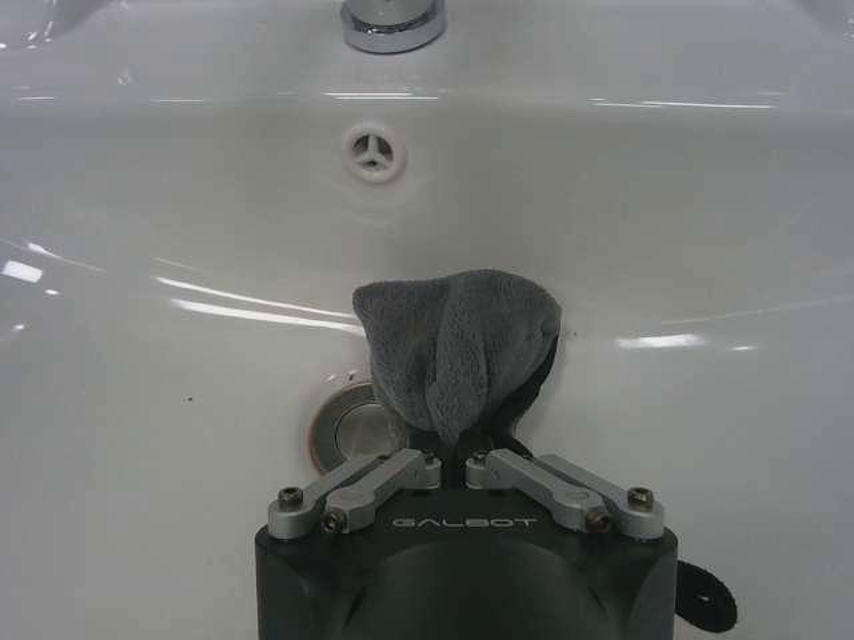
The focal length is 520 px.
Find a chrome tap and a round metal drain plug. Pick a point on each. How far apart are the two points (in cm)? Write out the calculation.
Chrome tap: pixel (378, 26), depth ~ 23.5 cm
Round metal drain plug: pixel (351, 426), depth ~ 26.6 cm
Gap across the image ~ 18.9 cm
Depth gap = 26.6 - 23.5 = 3.1 cm
Distance = sqrt(gap across the image**2 + depth gap**2) = sqrt(18.9**2 + 3.1**2) = 19.2 cm
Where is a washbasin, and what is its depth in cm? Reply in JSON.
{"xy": [645, 156], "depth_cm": 21.3}
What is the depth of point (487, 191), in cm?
23.7
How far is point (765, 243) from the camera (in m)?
0.223
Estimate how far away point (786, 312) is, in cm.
24.0
